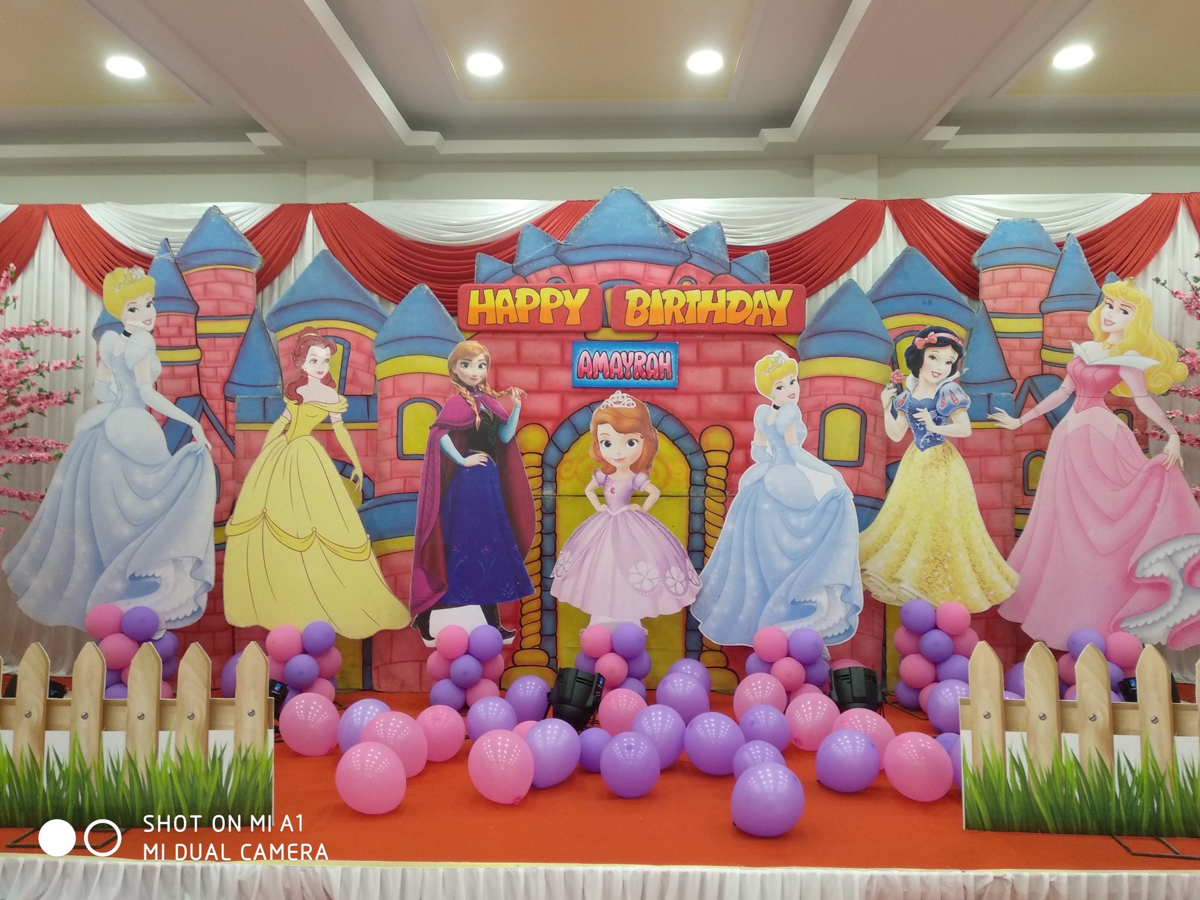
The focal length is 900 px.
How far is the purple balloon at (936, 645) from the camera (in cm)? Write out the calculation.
Edges: (935, 628), (935, 663)
Actual span ~ 16.4 cm
Span in pixels = 663 - 628 = 35 px
Distance = focal length * actual span / span in pixels = 900 * 16.4 / 35 = 421.7 cm
